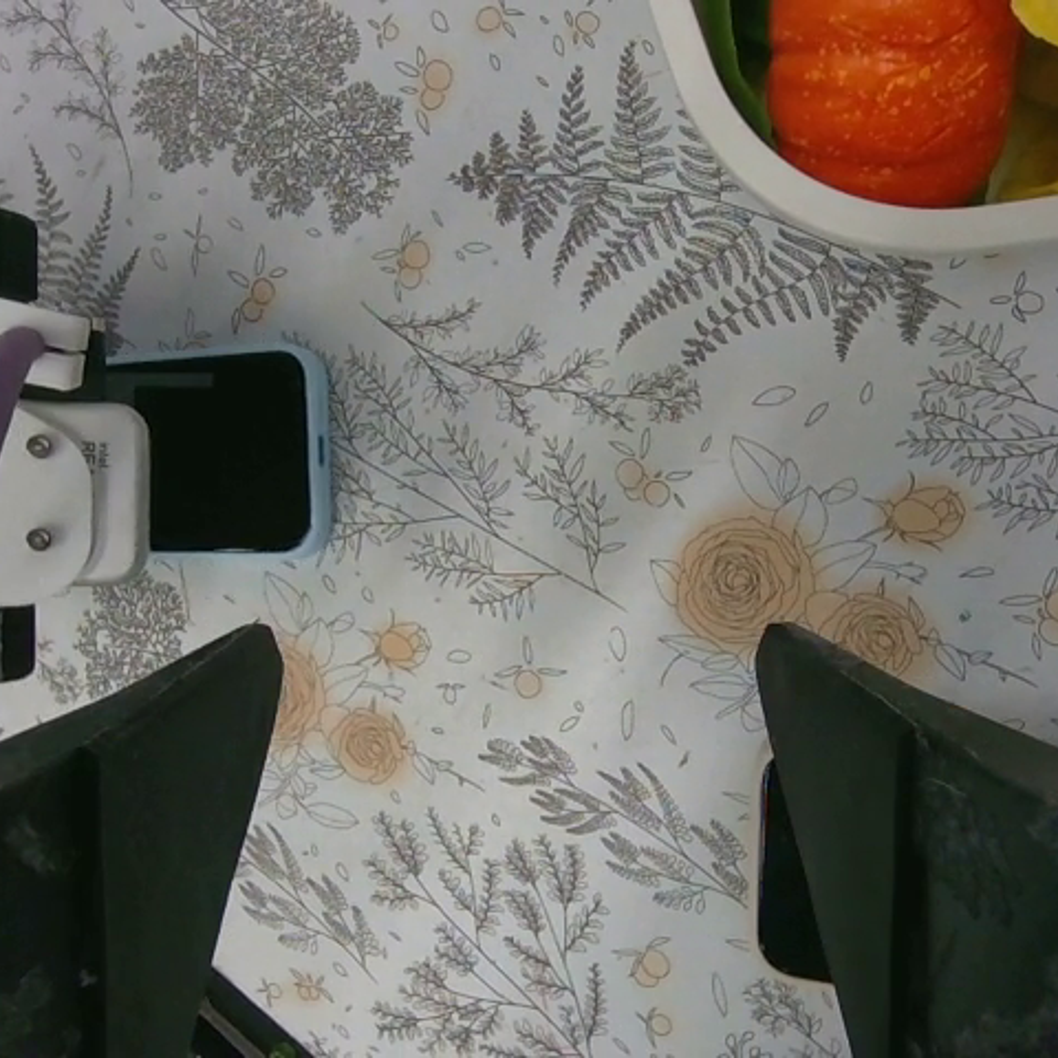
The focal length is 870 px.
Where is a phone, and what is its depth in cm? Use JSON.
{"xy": [236, 417], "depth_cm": 30.4}
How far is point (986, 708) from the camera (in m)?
0.25
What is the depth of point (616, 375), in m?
0.28
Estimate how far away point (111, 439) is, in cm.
19.0
